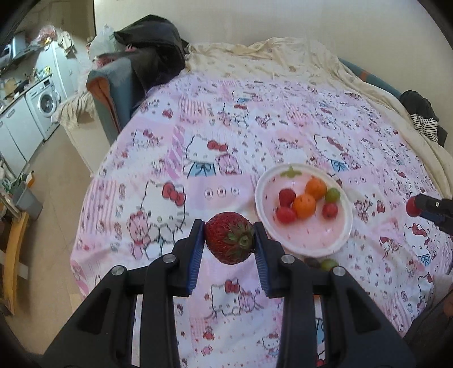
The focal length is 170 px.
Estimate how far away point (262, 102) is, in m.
0.534
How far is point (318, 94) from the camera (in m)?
0.676
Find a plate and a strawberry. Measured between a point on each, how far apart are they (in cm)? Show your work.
Plate: pixel (308, 246), depth ~ 24.9 cm
Strawberry: pixel (229, 237), depth ~ 9.9 cm
Offset in the image plane ~ 15.0 cm
Depth offset = 24.9 - 9.9 = 15.0 cm
Distance = sqrt(offset in the image plane**2 + depth offset**2) = sqrt(15.0**2 + 15.0**2) = 21.2 cm
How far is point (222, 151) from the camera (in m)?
0.361
